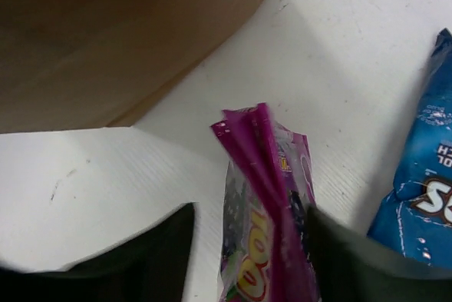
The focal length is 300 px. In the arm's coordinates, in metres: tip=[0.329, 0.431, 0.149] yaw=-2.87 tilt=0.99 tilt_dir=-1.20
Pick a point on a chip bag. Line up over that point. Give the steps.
Chip bag: pixel (433, 218)
Spot straight below the gripper: (272, 202)
Gap right in the picture ≈ 0.115 m
Gap up in the picture ≈ -0.010 m
Picture right, in the arm's axes = (cos(yaw), sin(yaw)) = (cos(-2.87), sin(-2.87)) = (-0.963, -0.268)
Picture up, in the arm's axes = (-sin(yaw), cos(yaw)) = (0.268, -0.963)
Move = gap right × picture right + gap up × picture up = 0.115 × (-0.963, -0.268) + (-0.010) × (0.268, -0.963) = (-0.113, -0.021) m
New position = tip + move = (0.329, 0.431) + (-0.113, -0.021) = (0.216, 0.410) m
Distance to move = √((-0.113)² + (-0.021)²) = 0.115 m
Lined up already (within 0.02 m)? 0.115 ≥ 0.02, so no
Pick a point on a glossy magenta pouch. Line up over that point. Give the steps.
Glossy magenta pouch: pixel (278, 264)
Spot straight below the gripper: (272, 202)
Gap right in the picture ≈ 0.016 m
Gap up in the picture ≈ -0.025 m
Picture right, in the arm's axes = (cos(yaw), sin(yaw)) = (cos(-2.87), sin(-2.87)) = (-0.963, -0.268)
Picture up, in the arm's axes = (-sin(yaw), cos(yaw)) = (0.268, -0.963)
Move = gap right × picture right + gap up × picture up = 0.016 × (-0.963, -0.268) + (-0.025) × (0.268, -0.963) = (-0.022, 0.020) m
New position = tip + move = (0.329, 0.431) + (-0.022, 0.020) = (0.307, 0.451) m
Distance to move = √((-0.022)² + 0.020²) = 0.030 m
Lined up already (within 0.02 m)? 0.030 ≥ 0.02, so no
